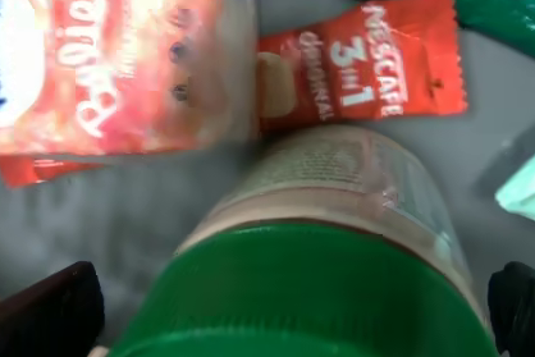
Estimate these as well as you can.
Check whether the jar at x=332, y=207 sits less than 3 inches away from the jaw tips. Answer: yes
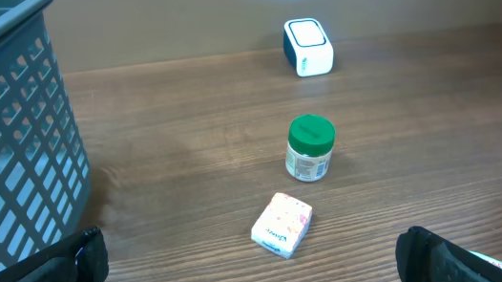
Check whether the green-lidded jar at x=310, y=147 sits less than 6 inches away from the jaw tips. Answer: no
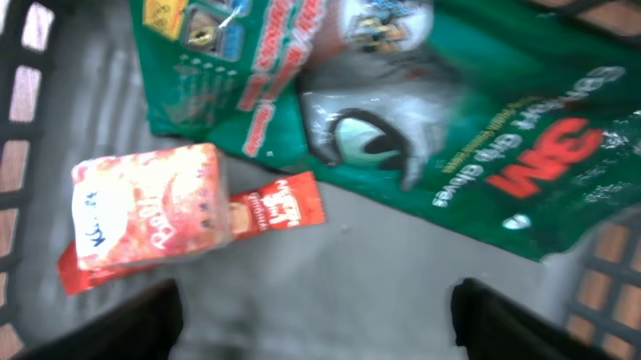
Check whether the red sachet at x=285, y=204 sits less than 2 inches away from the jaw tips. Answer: no
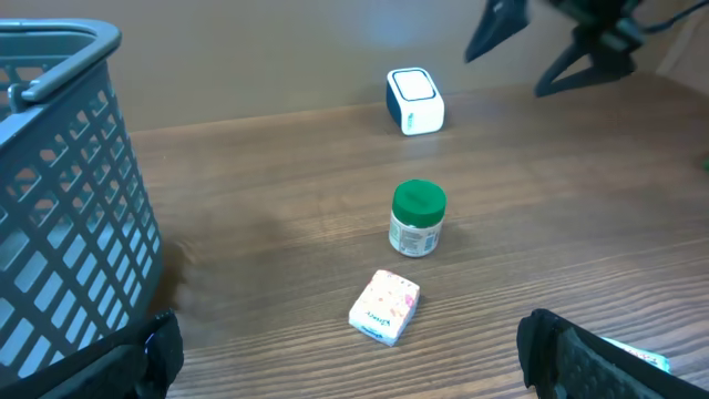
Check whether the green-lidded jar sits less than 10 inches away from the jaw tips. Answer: no
